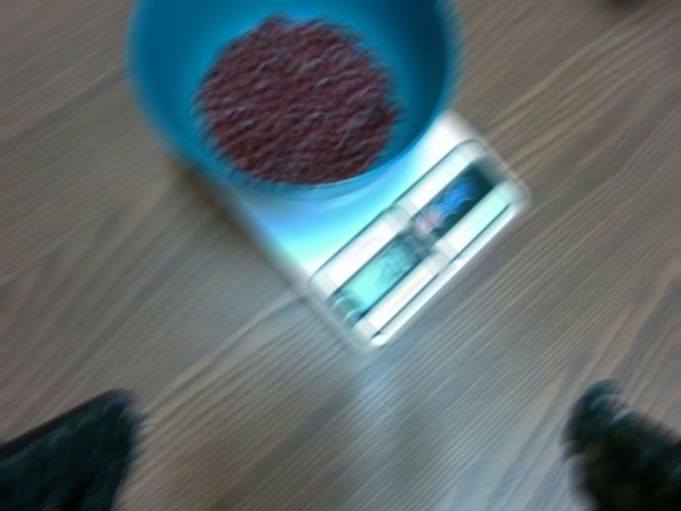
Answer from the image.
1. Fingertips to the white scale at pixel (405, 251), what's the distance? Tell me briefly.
Something like 20.9 cm.
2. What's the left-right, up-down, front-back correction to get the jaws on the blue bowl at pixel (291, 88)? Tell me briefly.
About 4.2 cm left, 4.1 cm up and 22.4 cm forward.
